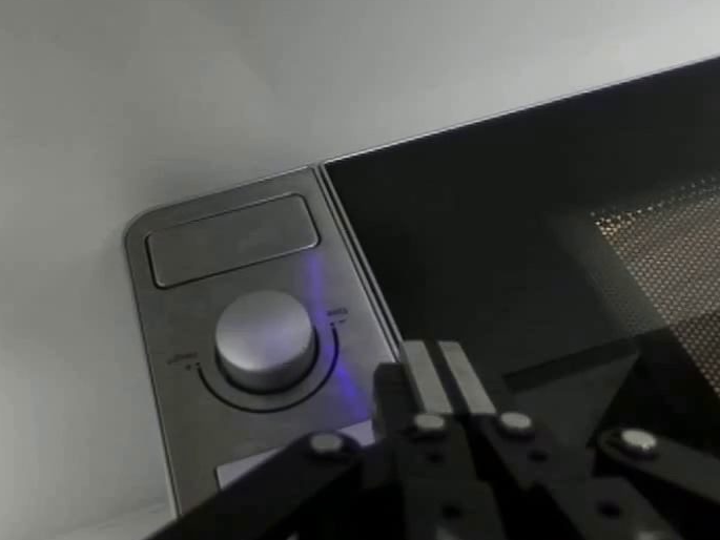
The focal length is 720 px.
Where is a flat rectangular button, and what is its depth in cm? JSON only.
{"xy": [233, 242], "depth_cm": 25.4}
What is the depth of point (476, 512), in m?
0.095
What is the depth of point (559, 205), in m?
0.253
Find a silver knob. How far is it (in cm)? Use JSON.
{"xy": [265, 338], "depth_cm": 21.6}
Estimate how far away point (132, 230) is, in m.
0.262
